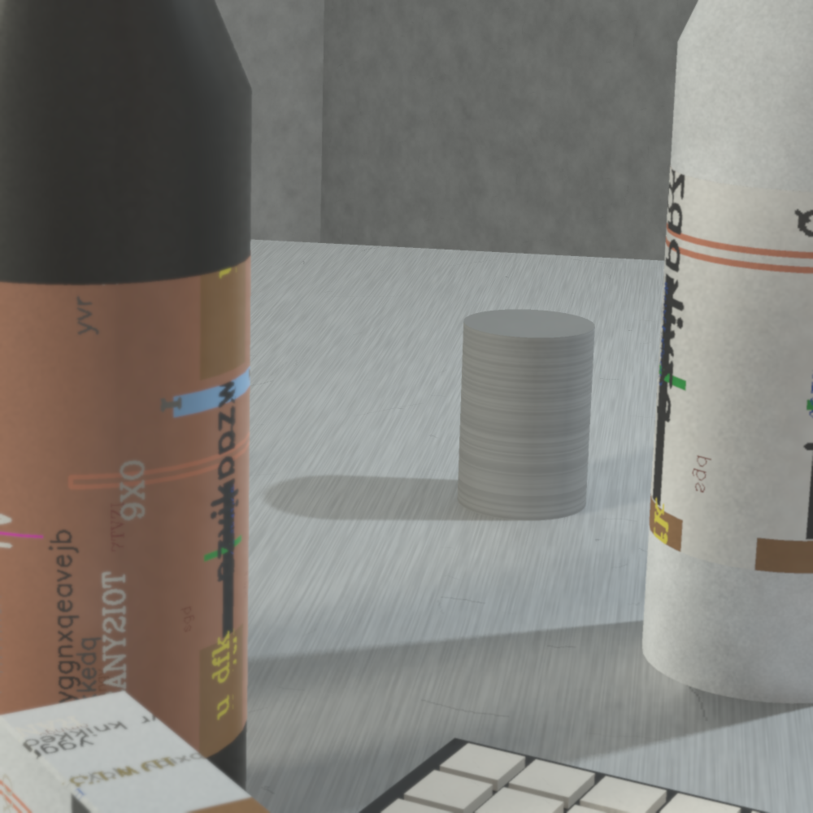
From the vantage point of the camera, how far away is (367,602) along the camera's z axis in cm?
68.6

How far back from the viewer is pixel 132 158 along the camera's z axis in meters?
0.42

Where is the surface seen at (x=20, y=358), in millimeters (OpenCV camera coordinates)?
(-79, -10, 432)

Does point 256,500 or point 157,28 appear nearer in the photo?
point 157,28

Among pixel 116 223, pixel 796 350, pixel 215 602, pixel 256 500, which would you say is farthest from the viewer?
pixel 256 500

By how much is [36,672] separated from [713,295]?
0.24 m

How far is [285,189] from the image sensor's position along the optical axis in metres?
4.85

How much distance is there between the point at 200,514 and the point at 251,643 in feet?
0.66

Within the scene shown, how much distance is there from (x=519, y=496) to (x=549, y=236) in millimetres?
3627

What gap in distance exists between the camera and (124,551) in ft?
1.46

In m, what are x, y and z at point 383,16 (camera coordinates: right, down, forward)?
(-0.051, -0.863, 4.664)

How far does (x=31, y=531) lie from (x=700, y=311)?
23.3 centimetres

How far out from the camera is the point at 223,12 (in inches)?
182.42

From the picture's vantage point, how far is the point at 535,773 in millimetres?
522

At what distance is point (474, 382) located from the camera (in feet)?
2.54

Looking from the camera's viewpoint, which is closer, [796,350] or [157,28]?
[157,28]

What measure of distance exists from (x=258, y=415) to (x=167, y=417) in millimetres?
466

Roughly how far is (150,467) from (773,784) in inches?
8.27

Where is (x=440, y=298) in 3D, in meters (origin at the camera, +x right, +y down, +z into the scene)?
(0.019, -0.059, 1.156)

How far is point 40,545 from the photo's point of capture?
0.44 m

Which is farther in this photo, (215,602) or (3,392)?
(215,602)

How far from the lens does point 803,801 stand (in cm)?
55.0

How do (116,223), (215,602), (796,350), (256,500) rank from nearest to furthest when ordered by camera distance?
(116,223) → (215,602) → (796,350) → (256,500)
